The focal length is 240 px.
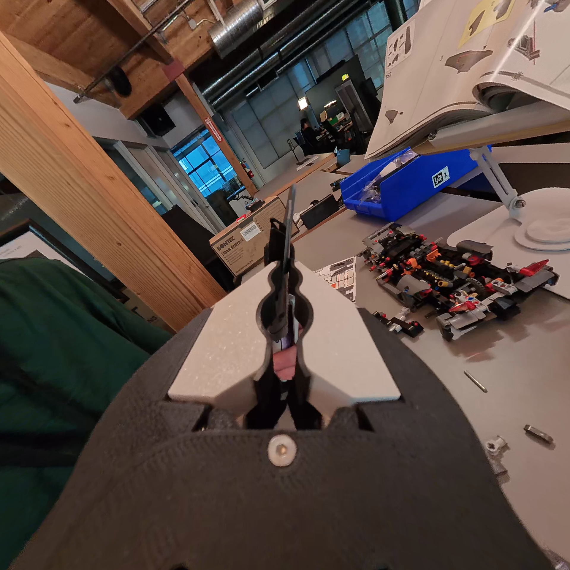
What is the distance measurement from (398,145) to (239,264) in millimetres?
594

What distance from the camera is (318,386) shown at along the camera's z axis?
6.9 cm

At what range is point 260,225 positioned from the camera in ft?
2.685

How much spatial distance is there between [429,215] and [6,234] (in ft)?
3.308

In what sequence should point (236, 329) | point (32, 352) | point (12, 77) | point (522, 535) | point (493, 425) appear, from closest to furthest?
point (522, 535)
point (236, 329)
point (493, 425)
point (32, 352)
point (12, 77)

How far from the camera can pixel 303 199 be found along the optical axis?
1.259 metres

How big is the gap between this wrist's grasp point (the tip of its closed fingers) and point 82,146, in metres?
0.821

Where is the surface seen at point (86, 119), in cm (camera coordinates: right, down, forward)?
(-272.0, -227.3, 327.8)

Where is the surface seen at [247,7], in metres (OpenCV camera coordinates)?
(-0.529, -3.942, 3.398)

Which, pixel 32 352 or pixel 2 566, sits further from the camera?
pixel 32 352

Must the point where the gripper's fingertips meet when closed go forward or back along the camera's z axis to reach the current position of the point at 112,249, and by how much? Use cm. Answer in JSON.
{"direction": "forward", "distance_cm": 54.9}

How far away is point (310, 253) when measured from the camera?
690mm

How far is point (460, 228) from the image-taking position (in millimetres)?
420

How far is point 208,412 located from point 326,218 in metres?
0.818

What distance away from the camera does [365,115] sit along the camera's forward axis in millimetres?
1456

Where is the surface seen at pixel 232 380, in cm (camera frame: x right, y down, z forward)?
(-1.5, 2.7, 6.7)

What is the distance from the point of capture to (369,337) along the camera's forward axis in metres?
0.082

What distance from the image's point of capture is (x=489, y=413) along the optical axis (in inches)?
8.37

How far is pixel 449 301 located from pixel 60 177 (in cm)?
88.3

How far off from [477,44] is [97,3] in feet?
15.483

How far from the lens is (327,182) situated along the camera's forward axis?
1.273 m

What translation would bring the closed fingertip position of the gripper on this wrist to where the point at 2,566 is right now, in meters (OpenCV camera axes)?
(-0.209, 0.223, 0.024)

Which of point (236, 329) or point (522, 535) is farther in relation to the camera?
point (236, 329)

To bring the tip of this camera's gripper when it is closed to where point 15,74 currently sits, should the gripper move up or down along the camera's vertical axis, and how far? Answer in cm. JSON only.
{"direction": "up", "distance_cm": 47.9}

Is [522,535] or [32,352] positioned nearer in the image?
[522,535]

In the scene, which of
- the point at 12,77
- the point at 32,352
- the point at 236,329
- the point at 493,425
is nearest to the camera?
the point at 236,329

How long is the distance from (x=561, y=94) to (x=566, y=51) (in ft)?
0.096
